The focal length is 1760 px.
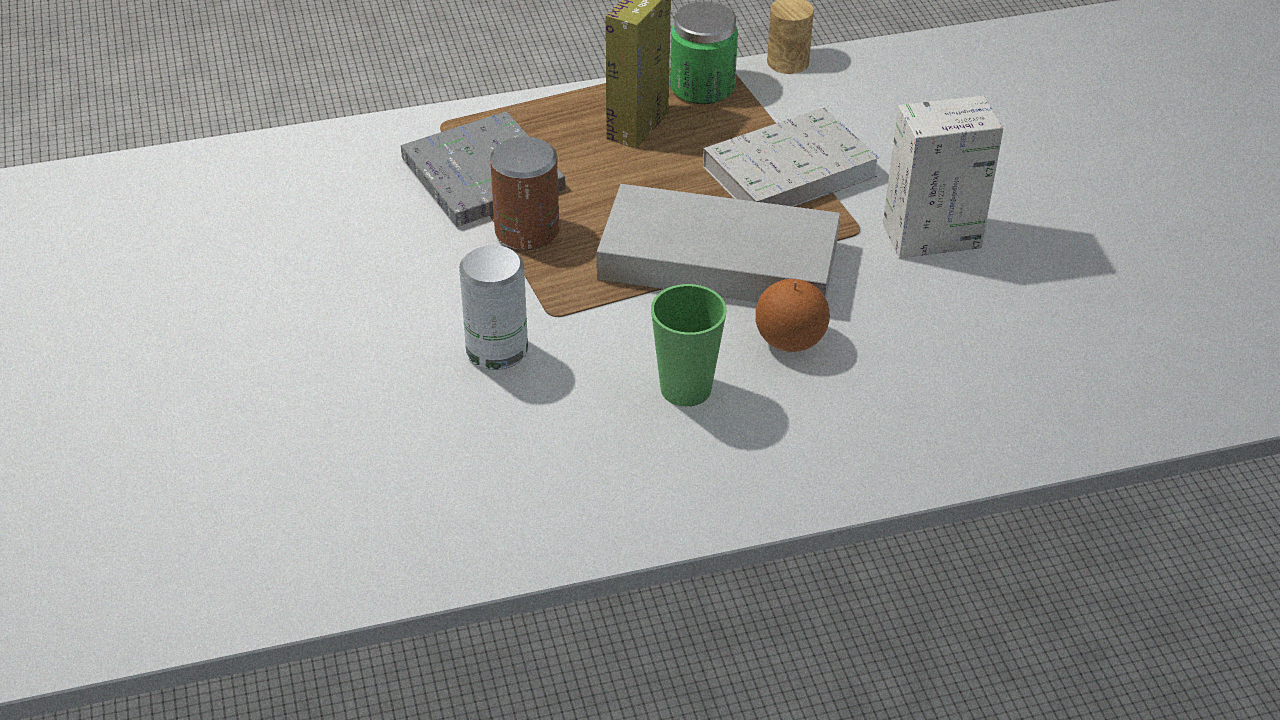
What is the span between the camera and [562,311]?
1.918 m

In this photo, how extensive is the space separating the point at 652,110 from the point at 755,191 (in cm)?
19.4

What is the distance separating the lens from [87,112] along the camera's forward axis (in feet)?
10.625

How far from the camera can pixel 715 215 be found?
1.976 metres

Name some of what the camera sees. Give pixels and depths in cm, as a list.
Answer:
- can (525, 193): 193.3 cm
- cup (683, 350): 175.0 cm

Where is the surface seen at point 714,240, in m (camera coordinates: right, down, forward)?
(0.082, -0.132, 1.944)

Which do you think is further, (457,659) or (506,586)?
(457,659)

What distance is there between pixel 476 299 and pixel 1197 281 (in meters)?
0.809

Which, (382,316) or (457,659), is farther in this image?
(457,659)

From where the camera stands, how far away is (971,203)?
195.5 centimetres

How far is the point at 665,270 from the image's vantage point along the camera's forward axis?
6.321 feet

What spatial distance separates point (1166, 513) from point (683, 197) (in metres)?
0.982

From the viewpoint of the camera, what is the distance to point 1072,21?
7.715 ft

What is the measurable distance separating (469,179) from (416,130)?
150 millimetres

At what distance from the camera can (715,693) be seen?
2.307 meters

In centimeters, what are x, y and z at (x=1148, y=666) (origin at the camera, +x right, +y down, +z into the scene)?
(67.7, 40.8, 234.4)

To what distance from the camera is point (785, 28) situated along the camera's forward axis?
87.05 inches

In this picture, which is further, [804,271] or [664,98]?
[664,98]
